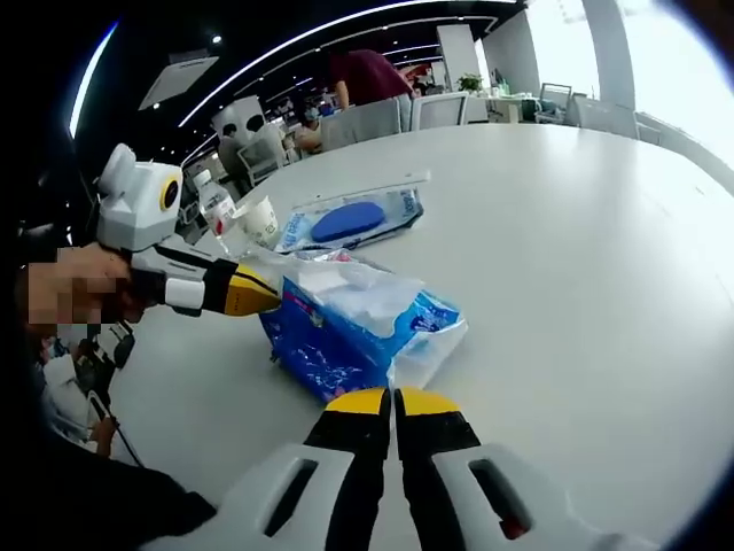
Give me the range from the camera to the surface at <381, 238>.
31.0 centimeters
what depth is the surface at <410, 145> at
68.6 centimeters
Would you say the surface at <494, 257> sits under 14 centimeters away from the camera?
No
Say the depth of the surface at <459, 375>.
16.3 centimeters
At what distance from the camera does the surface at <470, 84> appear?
238.1 centimeters
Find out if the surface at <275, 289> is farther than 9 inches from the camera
No
